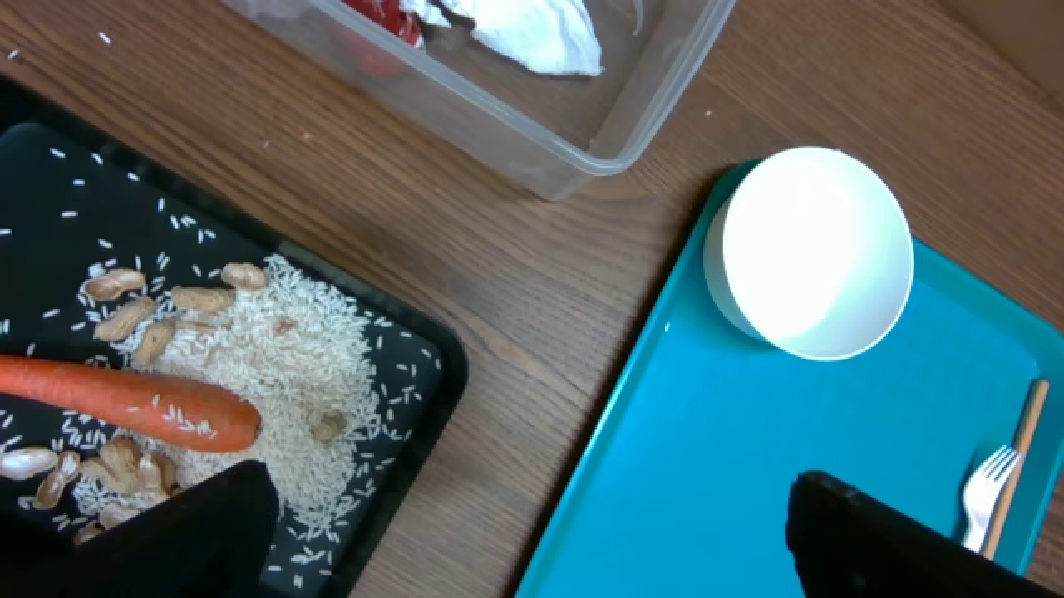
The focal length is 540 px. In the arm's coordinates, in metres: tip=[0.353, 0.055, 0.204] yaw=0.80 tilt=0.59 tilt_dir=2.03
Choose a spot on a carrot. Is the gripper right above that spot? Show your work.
Carrot: at (112, 396)
Where the gripper would land: (451, 396)
Offset right in the image ≈ -0.159 m
Offset up in the image ≈ 0.002 m
Image right, in the arm's axes = (cos(yaw), sin(yaw)) = (cos(0.80), sin(0.80)) = (0.697, 0.717)
Image up, in the arm's axes = (-sin(yaw), cos(yaw)) = (-0.717, 0.697)
Move = offset right × image right + offset up × image up = -0.159 × (0.697, 0.717) + 0.002 × (-0.717, 0.697) = (-0.112, -0.113) m
New position = tip + move = (0.353, 0.055) + (-0.112, -0.113) = (0.241, -0.058) m
Distance to move = √((-0.112)² + (-0.113)²) = 0.159 m
Lined up (within 0.02 m)? 0.159 ≥ 0.02, so no
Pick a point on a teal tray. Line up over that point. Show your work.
Teal tray: at (729, 416)
Where the gripper would land: (451, 396)
Offset right in the image ≈ 0.170 m
Offset up in the image ≈ -0.015 m
Image right, in the arm's axes = (cos(yaw), sin(yaw)) = (cos(0.80), sin(0.80)) = (0.697, 0.717)
Image up, in the arm's axes = (-sin(yaw), cos(yaw)) = (-0.717, 0.697)
Move = offset right × image right + offset up × image up = 0.170 × (0.697, 0.717) + (-0.015) × (-0.717, 0.697) = (0.129, 0.111) m
New position = tip + move = (0.353, 0.055) + (0.129, 0.111) = (0.482, 0.166) m
Distance to move = √(0.129² + 0.111²) = 0.170 m
Lined up to begin with (within 0.02 m)? 0.170 ≥ 0.02, so no
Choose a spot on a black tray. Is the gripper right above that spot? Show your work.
Black tray: at (50, 248)
Where the gripper would land: (451, 396)
Offset right in the image ≈ -0.200 m
Offset up in the image ≈ 0.074 m
Image right, in the arm's axes = (cos(yaw), sin(yaw)) = (cos(0.80), sin(0.80)) = (0.697, 0.717)
Image up, in the arm's axes = (-sin(yaw), cos(yaw)) = (-0.717, 0.697)
Move = offset right × image right + offset up × image up = -0.200 × (0.697, 0.717) + 0.074 × (-0.717, 0.697) = (-0.192, -0.092) m
New position = tip + move = (0.353, 0.055) + (-0.192, -0.092) = (0.161, -0.037) m
Distance to move = √((-0.192)² + (-0.092)²) = 0.213 m
Lined up (within 0.02 m)? 0.213 ≥ 0.02, so no
